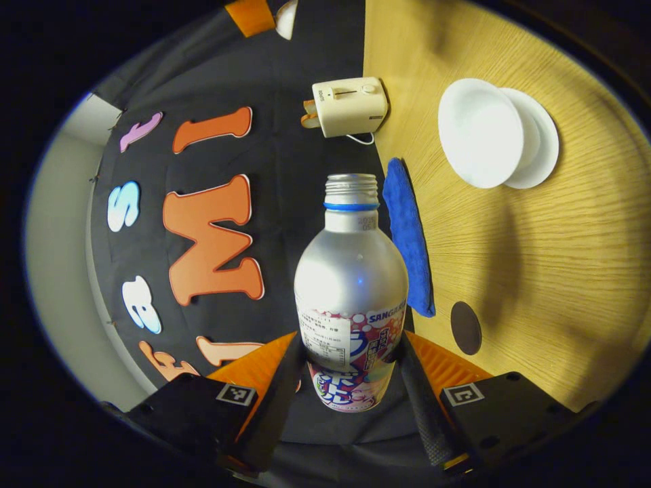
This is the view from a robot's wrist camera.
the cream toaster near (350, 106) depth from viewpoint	34.5 centimeters.
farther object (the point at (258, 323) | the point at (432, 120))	The point at (258, 323).
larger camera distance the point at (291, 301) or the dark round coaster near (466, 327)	The point at (291, 301).
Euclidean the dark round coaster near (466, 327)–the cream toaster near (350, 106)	48.3 centimeters.
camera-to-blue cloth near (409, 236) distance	40.1 centimeters.
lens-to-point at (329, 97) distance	33.4 centimeters.
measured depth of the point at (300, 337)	12.7 centimeters.
